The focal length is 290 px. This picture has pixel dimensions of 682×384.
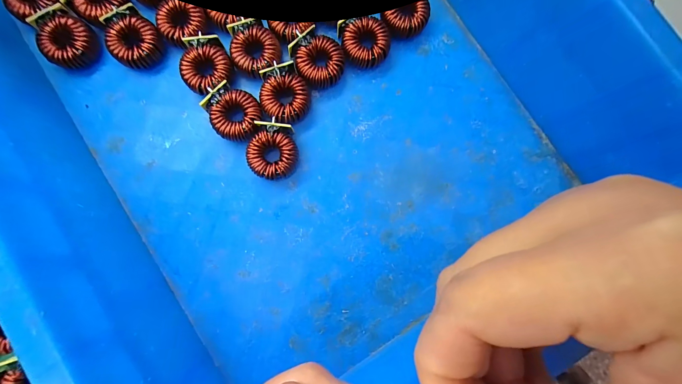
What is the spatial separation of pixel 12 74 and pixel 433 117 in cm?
28.7

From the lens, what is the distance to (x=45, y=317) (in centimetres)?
12.3

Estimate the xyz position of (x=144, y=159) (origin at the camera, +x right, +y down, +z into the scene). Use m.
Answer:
(-0.149, -0.025, 0.220)

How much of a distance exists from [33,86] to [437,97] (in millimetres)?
288

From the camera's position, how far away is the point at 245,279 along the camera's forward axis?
213 millimetres

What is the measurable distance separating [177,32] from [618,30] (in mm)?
273

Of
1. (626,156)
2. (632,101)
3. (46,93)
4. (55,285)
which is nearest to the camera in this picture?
(55,285)

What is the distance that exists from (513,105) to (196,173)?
0.254 meters

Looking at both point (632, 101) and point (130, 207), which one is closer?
point (632, 101)

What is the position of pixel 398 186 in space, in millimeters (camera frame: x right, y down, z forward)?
(45, -4, 223)

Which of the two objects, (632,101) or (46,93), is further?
(46,93)

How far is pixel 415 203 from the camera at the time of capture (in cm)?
22.2

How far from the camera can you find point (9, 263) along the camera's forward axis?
0.123 m

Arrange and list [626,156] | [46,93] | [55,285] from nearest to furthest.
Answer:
1. [55,285]
2. [626,156]
3. [46,93]

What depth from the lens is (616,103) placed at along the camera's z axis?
0.170 metres

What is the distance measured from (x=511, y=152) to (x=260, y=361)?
0.245 meters

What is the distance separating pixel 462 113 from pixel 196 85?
0.204 metres

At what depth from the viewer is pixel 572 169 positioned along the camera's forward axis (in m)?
0.223

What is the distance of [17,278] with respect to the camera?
4.81 inches

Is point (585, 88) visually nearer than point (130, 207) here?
Yes

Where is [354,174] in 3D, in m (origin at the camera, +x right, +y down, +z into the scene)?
(0.010, -0.014, 0.224)

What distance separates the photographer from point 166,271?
20.9 centimetres

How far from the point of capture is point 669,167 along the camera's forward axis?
166 mm
